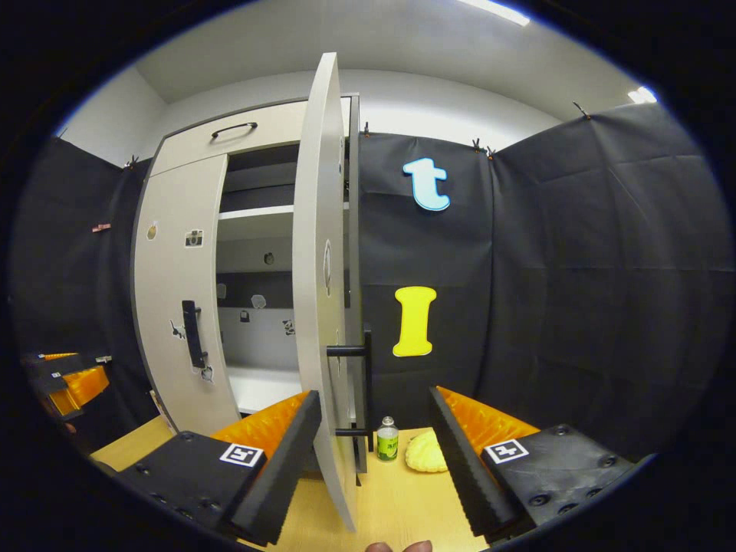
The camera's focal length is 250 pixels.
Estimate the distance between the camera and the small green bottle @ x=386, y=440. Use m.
about 0.250 m
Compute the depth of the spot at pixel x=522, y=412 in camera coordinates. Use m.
about 0.333 m
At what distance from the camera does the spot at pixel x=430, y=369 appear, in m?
about 0.448 m
